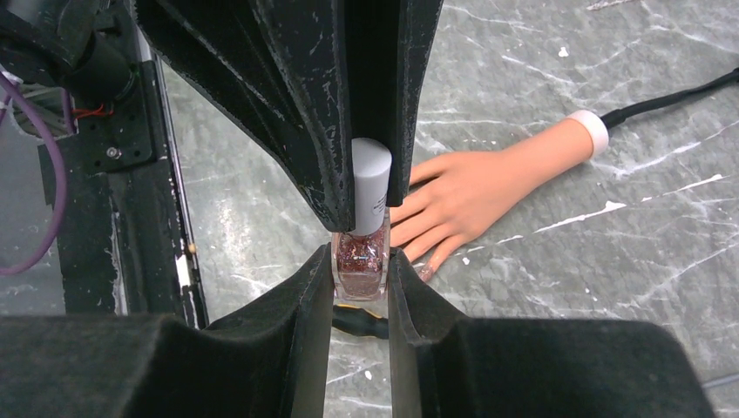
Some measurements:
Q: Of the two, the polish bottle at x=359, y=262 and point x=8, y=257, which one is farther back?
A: point x=8, y=257
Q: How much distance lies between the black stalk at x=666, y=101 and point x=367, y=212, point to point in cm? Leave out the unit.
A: 41.8
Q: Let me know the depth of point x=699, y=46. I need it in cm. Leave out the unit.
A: 42.2
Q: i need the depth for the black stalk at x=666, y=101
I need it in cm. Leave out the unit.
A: 38.5
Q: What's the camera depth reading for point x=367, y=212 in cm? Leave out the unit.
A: 11.7
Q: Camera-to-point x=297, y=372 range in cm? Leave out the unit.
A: 7.6
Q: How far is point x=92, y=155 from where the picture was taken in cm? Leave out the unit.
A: 38.2
